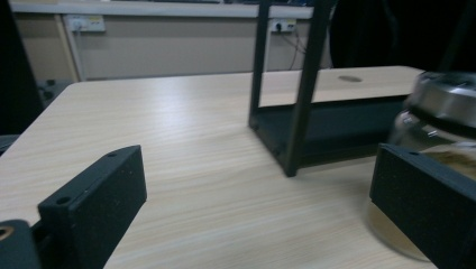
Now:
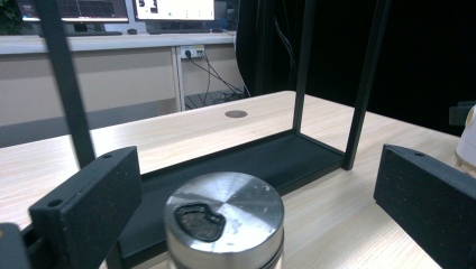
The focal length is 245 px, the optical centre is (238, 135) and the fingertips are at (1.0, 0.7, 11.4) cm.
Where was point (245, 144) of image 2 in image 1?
[376, 98]
